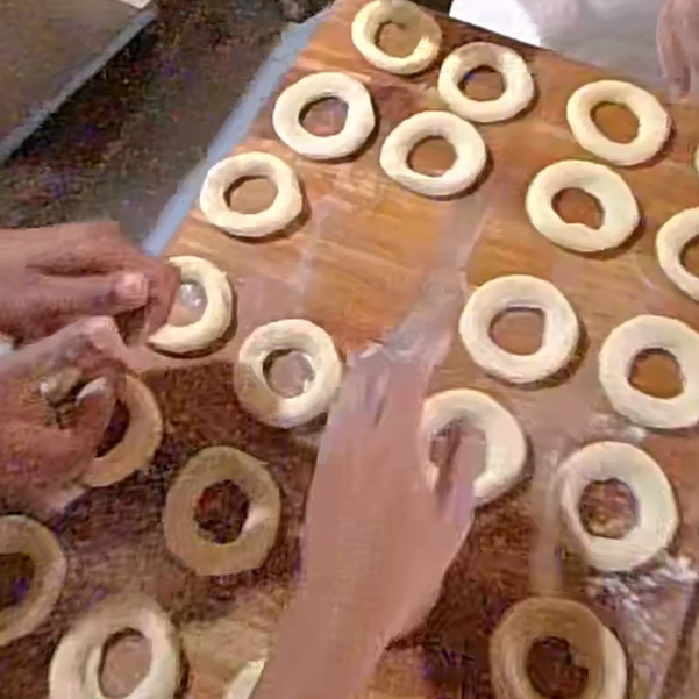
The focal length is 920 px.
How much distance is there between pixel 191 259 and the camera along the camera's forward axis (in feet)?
2.27

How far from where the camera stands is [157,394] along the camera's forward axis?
0.65m

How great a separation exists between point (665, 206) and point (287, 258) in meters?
0.29

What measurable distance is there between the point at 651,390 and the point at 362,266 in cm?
22.6

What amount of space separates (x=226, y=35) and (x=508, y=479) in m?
1.76

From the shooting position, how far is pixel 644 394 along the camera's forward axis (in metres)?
0.64

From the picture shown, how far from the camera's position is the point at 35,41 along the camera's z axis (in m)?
1.73

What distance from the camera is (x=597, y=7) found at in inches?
34.08

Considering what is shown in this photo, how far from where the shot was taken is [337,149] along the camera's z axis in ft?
2.43

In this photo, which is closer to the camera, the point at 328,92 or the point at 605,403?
the point at 605,403

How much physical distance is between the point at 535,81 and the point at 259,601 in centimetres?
45.9

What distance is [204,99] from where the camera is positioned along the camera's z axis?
2.13 meters

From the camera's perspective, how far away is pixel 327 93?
0.76 m

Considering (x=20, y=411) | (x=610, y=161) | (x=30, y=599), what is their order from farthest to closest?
(x=610, y=161)
(x=30, y=599)
(x=20, y=411)

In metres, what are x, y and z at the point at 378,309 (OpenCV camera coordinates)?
(0.021, -0.031, 0.685)

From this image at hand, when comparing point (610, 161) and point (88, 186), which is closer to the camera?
point (610, 161)

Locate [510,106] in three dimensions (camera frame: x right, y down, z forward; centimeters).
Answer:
(13.3, -20.2, 74.4)

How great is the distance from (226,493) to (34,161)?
4.468 feet

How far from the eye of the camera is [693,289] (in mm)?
667

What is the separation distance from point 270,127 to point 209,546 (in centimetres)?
33.7

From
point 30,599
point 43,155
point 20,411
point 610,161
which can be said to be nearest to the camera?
point 20,411

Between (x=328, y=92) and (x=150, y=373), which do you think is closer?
(x=150, y=373)

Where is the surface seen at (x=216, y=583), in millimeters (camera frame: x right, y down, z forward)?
(-82, 141, 601)
